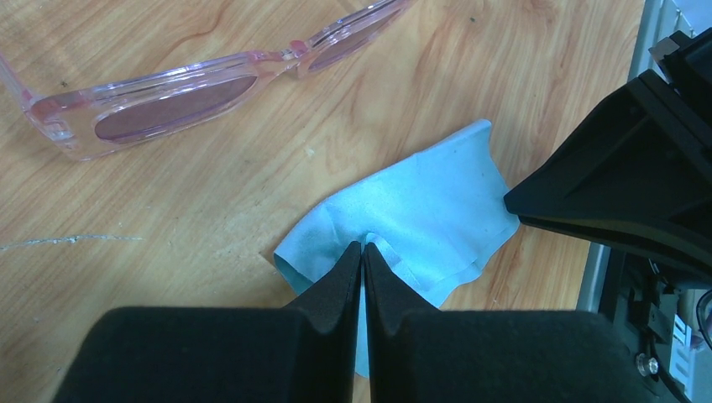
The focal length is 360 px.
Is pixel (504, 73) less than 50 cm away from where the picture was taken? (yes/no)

yes

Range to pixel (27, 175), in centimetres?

11.0

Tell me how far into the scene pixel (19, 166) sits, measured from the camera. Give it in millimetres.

109

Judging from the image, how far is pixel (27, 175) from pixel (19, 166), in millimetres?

3

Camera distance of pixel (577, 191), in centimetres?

16.5

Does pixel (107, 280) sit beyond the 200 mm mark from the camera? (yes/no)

no

